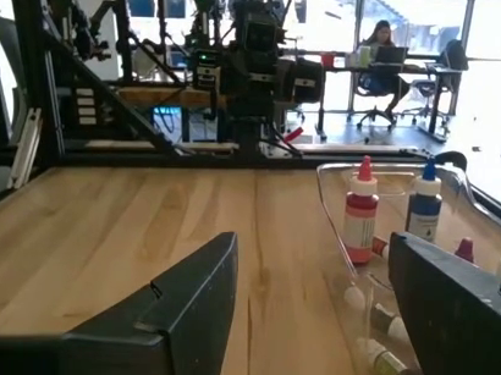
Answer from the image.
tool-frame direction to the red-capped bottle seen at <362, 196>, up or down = down
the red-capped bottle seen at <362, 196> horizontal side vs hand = right
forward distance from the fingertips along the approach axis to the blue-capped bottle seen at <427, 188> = 304 millimetres
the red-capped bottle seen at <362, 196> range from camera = 420 millimetres
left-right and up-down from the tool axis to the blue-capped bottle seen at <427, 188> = right by 140 millimetres, down by 94 millimetres
